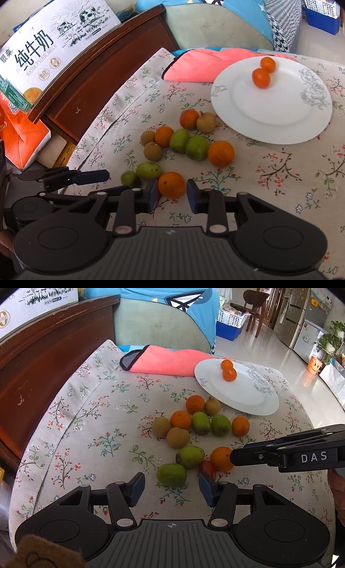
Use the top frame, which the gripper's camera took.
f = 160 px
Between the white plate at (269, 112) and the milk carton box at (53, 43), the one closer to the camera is the white plate.
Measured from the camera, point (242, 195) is 3.3 inches away.
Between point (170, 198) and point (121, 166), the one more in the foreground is point (170, 198).
